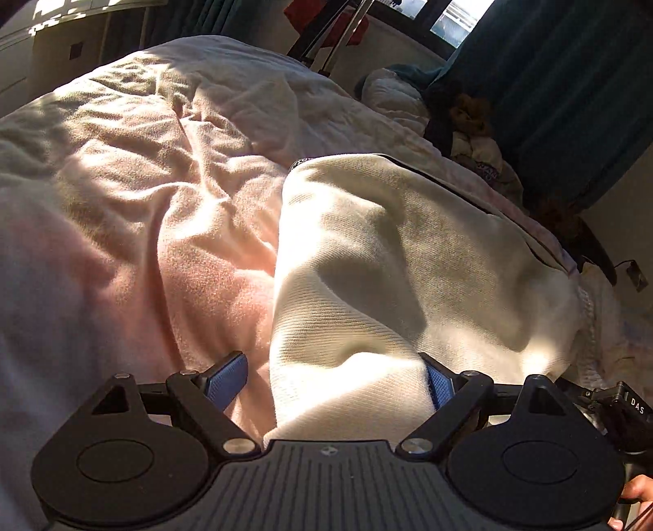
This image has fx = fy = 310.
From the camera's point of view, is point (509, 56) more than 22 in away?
Yes.
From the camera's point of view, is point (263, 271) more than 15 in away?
No.
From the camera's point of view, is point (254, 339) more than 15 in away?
No.
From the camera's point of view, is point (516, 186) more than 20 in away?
Yes.
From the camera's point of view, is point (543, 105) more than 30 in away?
Yes.
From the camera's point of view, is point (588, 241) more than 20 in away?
Yes.
